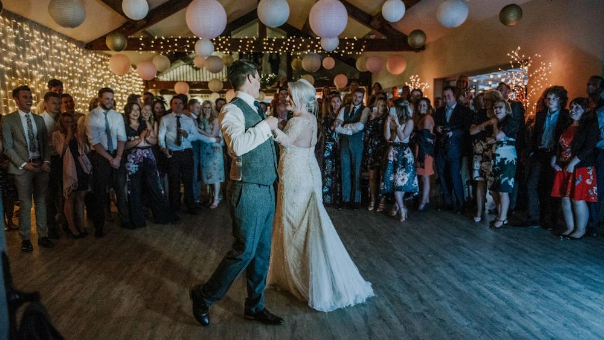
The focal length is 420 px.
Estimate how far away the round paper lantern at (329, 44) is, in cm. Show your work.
Edges: (320, 44), (339, 44)
Actual size ≈ 37.2 cm
Apparent size = 339 − 320 = 19 px
Distance from the camera = focal length × actual size ÷ apparent size = 420 × 37.2 ÷ 19 = 822.3 cm
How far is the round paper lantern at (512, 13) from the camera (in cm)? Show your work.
Edges: (498, 15), (522, 14)
Actual size ≈ 31.9 cm
Apparent size = √((522 − 498)² + (15 − 14)²) = 24 px
Distance from the camera = focal length × actual size ÷ apparent size = 420 × 31.9 ÷ 24 = 558.2 cm
